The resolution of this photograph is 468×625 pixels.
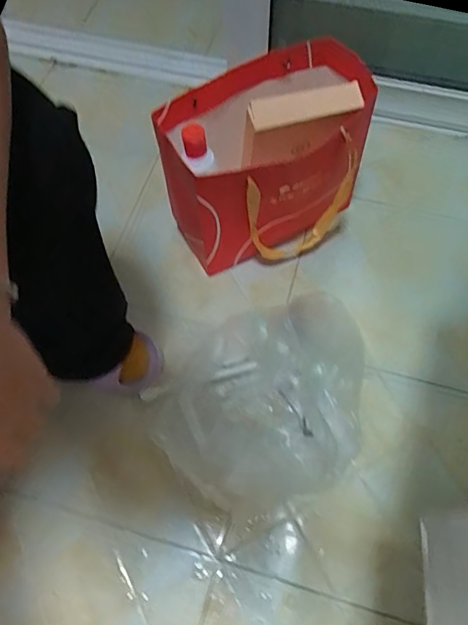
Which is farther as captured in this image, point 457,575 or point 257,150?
point 257,150

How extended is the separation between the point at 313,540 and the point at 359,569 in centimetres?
6.5

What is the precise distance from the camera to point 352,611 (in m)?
0.55

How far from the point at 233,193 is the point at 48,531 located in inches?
19.25

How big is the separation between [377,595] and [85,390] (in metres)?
0.46

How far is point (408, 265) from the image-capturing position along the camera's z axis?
796mm

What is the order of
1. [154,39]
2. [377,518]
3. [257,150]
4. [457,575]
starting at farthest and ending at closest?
[154,39] → [257,150] → [377,518] → [457,575]

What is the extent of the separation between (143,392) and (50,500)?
180 mm

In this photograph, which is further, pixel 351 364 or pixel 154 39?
pixel 154 39

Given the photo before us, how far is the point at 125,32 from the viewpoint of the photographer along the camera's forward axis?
1026 mm

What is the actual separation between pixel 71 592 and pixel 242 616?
21.0 centimetres

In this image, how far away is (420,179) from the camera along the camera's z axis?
0.78m

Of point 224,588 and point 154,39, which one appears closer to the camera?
point 224,588

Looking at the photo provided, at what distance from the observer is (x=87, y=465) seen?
61.7 centimetres

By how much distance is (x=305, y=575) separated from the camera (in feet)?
1.85

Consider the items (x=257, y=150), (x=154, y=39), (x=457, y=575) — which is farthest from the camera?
(x=154, y=39)

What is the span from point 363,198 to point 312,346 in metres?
0.33

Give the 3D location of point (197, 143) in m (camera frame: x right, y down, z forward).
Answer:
(-0.043, -0.202, 0.553)

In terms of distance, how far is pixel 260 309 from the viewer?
2.262 ft

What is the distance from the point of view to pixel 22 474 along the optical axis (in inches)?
24.10

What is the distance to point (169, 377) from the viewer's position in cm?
65.9

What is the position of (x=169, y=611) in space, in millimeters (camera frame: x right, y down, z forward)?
(-79, 362, 557)

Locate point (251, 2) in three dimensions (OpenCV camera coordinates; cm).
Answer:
(3.1, -54.9, 81.6)
